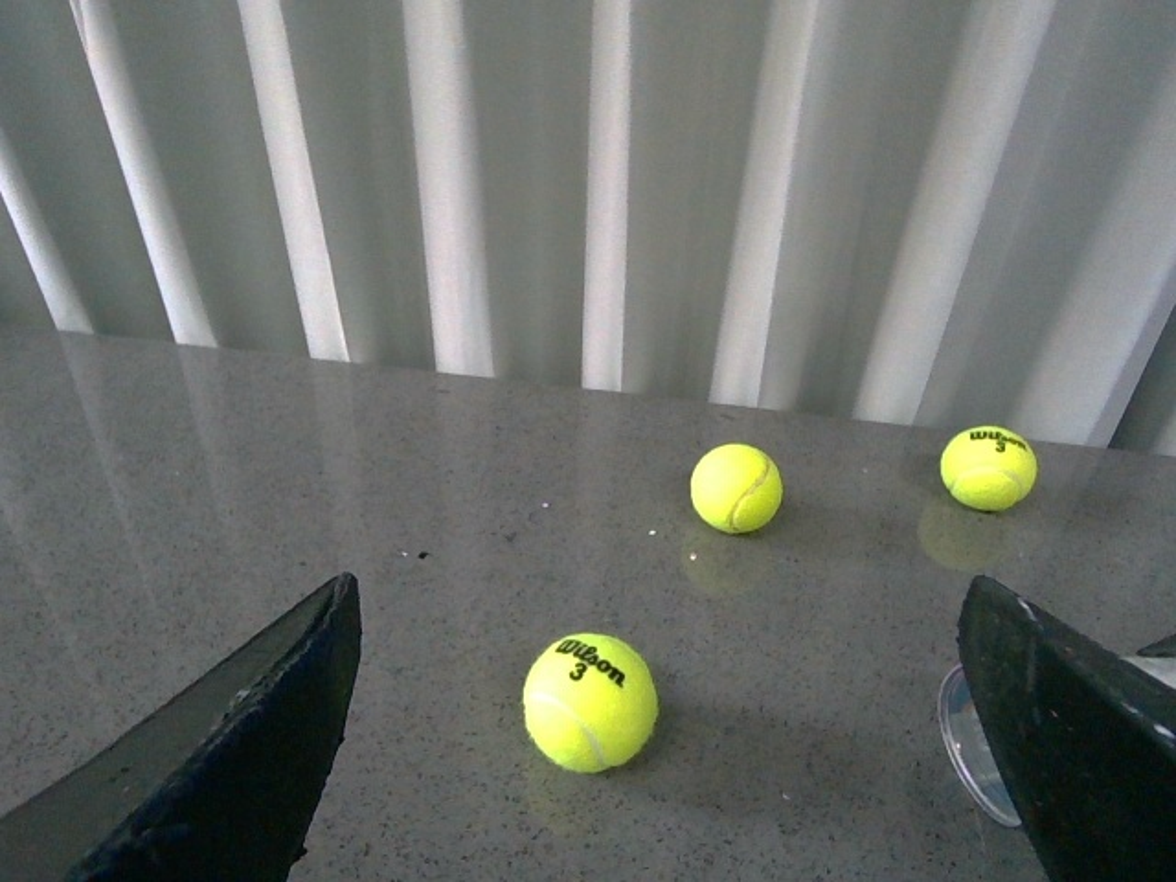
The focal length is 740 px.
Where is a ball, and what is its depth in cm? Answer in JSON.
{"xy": [590, 697], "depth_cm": 35.2}
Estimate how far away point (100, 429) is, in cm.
65.3
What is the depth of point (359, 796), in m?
0.362
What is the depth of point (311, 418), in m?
0.686
